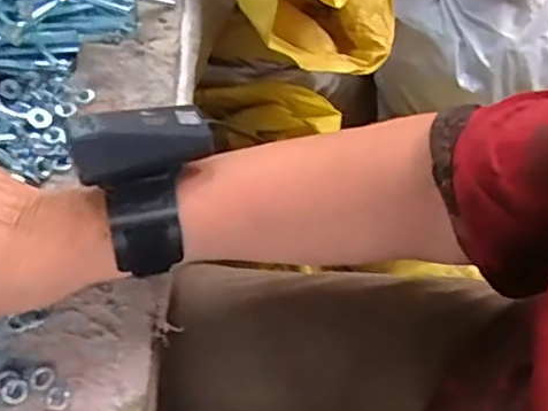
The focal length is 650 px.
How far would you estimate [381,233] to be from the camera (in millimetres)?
369

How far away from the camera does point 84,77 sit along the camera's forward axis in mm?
510

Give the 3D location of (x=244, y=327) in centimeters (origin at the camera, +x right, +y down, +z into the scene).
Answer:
(-1.9, 8.2, 45.1)

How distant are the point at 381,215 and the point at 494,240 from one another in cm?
6.7

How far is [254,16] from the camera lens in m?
0.54

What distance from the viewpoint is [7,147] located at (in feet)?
1.53

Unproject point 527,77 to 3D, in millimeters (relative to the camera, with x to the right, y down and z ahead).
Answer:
(303, -154, 745)

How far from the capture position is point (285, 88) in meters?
0.79

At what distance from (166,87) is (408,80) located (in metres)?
0.40

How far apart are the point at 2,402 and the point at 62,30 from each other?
0.27 metres

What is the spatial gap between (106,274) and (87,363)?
2.49 inches

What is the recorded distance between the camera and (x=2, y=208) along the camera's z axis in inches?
14.58

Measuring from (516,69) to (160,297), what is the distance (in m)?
0.53

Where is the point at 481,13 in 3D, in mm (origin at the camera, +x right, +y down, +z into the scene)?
(251, -233, 759)

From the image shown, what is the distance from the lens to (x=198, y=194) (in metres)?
0.37

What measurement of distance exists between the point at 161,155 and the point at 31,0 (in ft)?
0.74

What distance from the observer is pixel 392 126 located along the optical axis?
1.245 ft

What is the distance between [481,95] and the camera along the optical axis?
74.6cm
